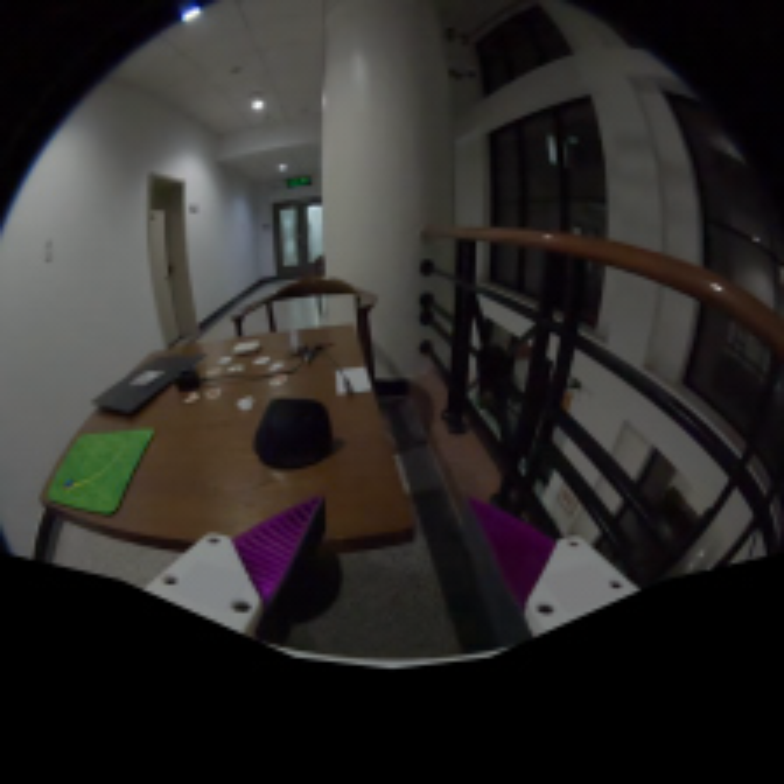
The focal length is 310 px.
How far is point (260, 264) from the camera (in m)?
6.007
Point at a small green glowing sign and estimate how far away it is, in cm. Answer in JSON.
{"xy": [299, 180], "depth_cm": 526.7}
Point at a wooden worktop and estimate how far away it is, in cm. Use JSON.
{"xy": [194, 484], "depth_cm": 32.3}
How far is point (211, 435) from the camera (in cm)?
41.7
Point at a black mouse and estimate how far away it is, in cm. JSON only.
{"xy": [292, 432], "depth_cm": 35.8}
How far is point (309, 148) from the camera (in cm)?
360.1
